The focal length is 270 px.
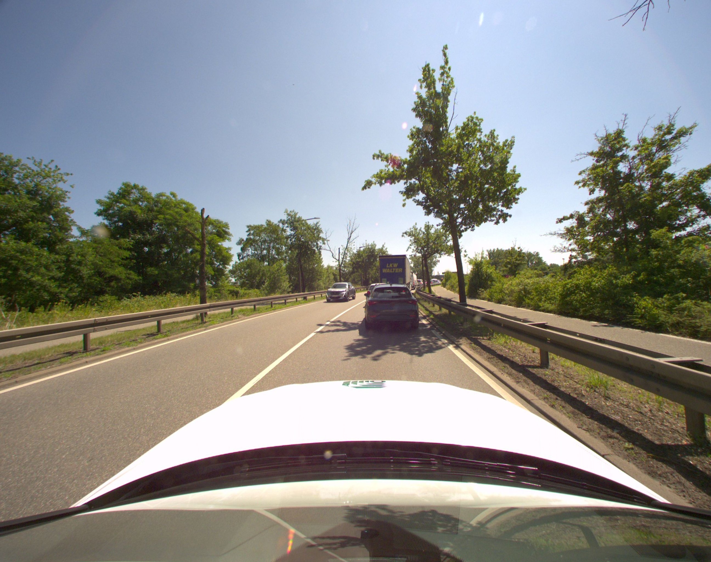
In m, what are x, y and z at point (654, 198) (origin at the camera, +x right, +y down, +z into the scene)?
(9.07, -2.47, 8.21)

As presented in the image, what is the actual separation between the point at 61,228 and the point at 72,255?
172 centimetres

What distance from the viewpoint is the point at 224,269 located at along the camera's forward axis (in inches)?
1126

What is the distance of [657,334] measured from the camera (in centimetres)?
557

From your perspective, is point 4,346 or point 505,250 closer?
point 4,346

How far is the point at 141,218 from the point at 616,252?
33.1m

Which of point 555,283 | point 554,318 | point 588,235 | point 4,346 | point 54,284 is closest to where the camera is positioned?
point 4,346

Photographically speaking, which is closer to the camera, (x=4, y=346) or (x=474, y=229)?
(x=4, y=346)

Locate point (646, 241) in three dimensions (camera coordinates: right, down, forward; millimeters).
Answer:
(8661, -1120, 8055)

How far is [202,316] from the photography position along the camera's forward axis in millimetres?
11111

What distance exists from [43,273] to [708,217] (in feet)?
95.3

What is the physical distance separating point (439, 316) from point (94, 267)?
2360cm

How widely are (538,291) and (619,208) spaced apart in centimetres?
379

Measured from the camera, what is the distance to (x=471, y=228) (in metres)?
11.8

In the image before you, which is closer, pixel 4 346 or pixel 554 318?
pixel 4 346

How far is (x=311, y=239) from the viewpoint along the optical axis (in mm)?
22211

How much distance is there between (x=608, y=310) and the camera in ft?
23.8

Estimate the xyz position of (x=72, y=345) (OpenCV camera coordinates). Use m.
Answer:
(-7.22, 1.62, 6.66)

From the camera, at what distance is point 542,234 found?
11.1 m

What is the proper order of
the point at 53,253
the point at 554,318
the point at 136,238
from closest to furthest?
1. the point at 554,318
2. the point at 53,253
3. the point at 136,238

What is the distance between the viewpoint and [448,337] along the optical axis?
6877 millimetres

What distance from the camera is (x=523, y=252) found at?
77.5 ft

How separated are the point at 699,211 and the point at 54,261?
92.4ft
